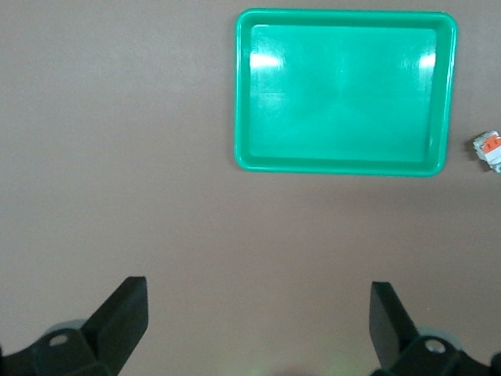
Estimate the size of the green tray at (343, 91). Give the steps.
Real span ≈ 33.4 cm
Opposite edges: (236, 90), (450, 94)
Span in the image = √((450 - 236)² + (94 - 90)²) = 214 px
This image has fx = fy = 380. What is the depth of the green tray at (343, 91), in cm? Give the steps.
Distance = focal length · real span / span in the image = 380 · 33.4 / 214 = 59.3 cm
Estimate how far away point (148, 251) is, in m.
0.672
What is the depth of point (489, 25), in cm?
58.8
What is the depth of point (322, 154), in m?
0.633
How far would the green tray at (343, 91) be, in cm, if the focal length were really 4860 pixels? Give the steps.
Distance = focal length · real span / span in the image = 4860 · 33.4 / 214 = 758.5 cm
